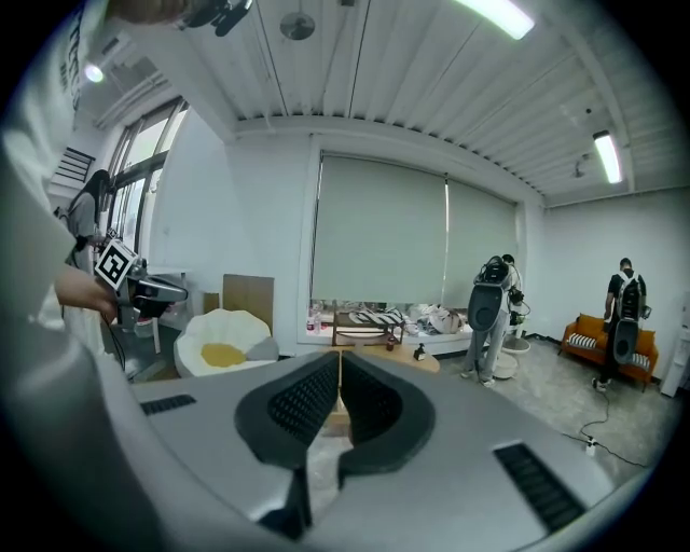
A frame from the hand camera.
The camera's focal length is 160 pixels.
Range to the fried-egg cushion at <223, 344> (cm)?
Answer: 128.7 cm
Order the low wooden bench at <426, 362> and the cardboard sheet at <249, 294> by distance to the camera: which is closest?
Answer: the low wooden bench
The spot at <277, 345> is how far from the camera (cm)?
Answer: 149.7 cm
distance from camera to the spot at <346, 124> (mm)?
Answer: 1474 mm
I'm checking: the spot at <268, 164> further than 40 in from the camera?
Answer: yes
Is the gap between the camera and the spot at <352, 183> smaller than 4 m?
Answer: yes
